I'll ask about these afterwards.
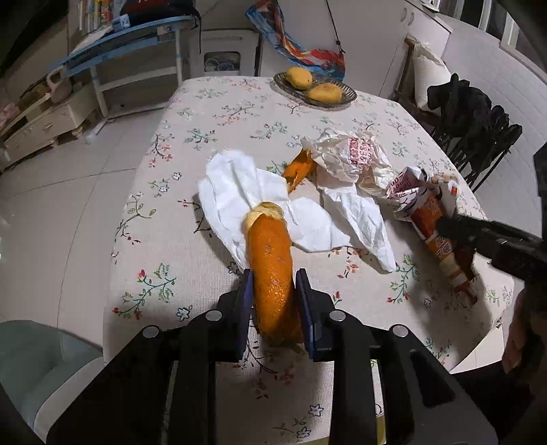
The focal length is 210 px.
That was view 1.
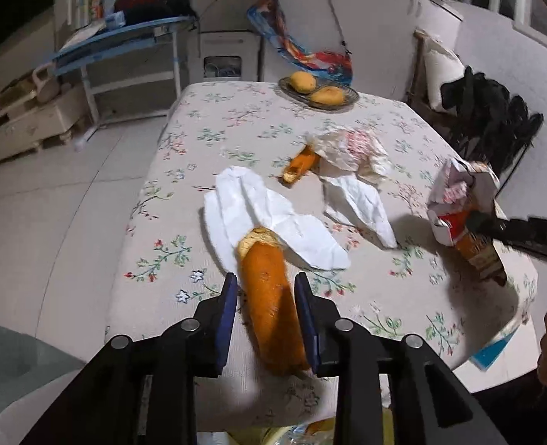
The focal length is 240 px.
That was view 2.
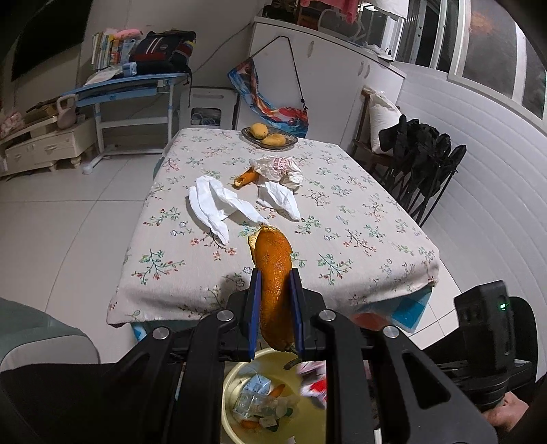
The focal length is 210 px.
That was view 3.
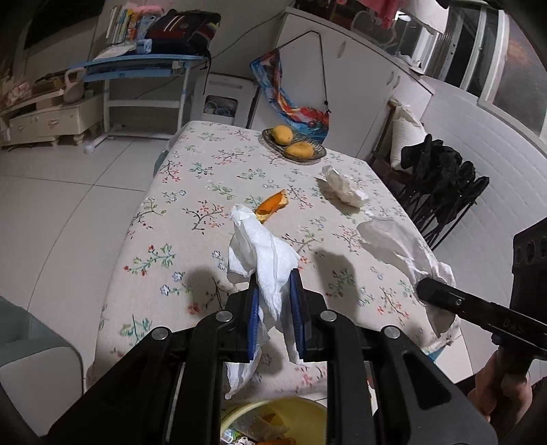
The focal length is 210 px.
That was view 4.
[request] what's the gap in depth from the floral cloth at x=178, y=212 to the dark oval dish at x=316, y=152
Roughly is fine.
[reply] 22 cm
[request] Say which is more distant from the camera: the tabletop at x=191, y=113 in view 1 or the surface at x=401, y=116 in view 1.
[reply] the surface at x=401, y=116 in view 1
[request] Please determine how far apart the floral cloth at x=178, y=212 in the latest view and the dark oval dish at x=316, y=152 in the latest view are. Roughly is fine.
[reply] 33 cm
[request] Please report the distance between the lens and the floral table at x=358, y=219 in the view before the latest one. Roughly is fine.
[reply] 34 cm
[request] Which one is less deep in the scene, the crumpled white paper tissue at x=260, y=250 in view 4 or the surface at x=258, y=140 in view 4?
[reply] the crumpled white paper tissue at x=260, y=250 in view 4
